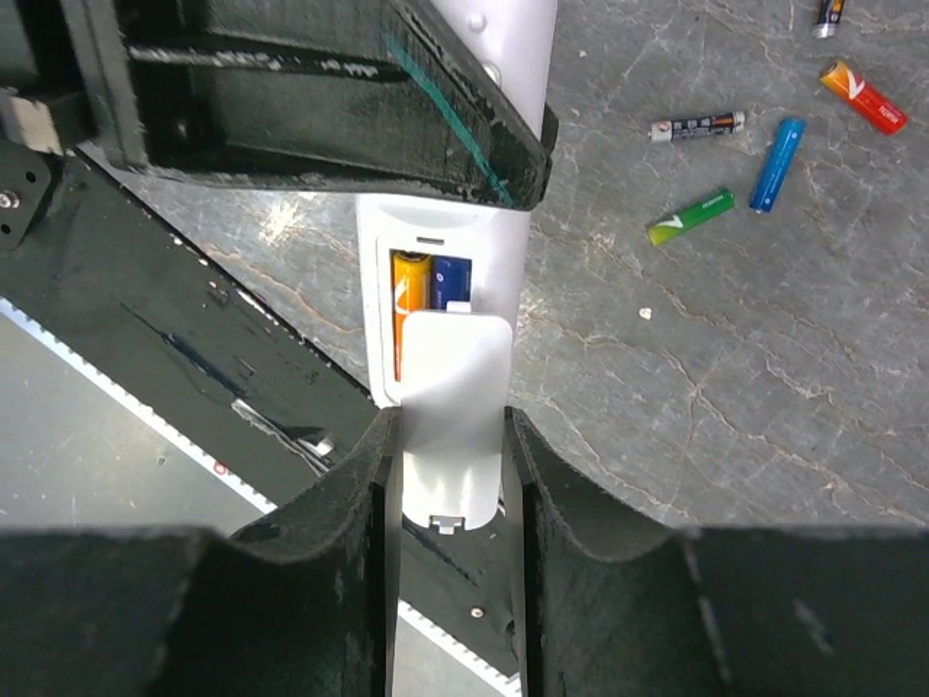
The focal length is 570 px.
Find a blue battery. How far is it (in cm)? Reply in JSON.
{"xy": [781, 153], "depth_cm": 26.7}
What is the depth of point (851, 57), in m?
0.256
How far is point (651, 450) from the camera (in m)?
0.345
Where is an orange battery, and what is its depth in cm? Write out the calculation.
Position in the image: (849, 86)
Edges: (828, 68), (900, 128)
Apparent size = √((900 - 828)² + (128 - 68)²) = 94 px
Actual size ≈ 4.4 cm
Distance = focal length · actual size / apparent size = 570 · 4.4 / 94 = 26.7 cm
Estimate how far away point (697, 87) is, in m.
0.269
